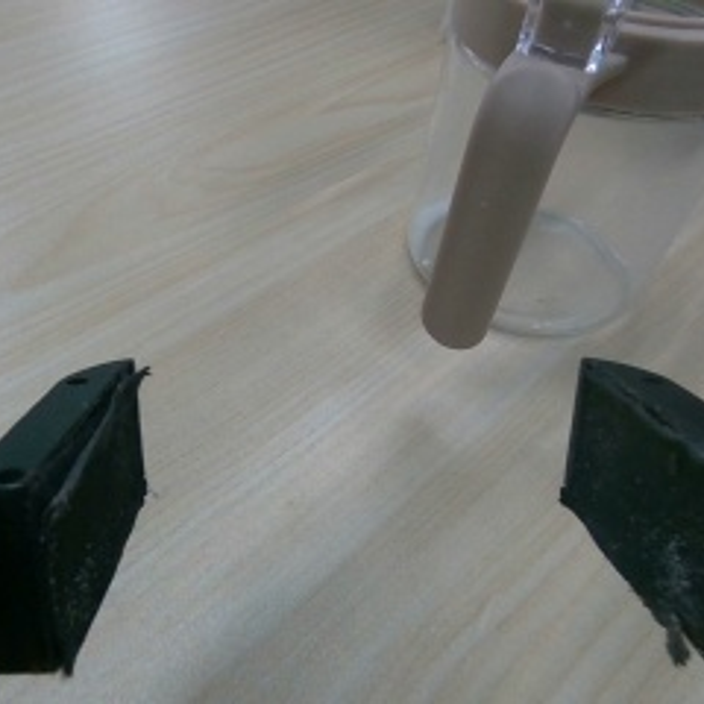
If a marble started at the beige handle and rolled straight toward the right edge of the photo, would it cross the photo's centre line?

No.

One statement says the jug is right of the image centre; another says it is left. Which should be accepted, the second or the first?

The first.

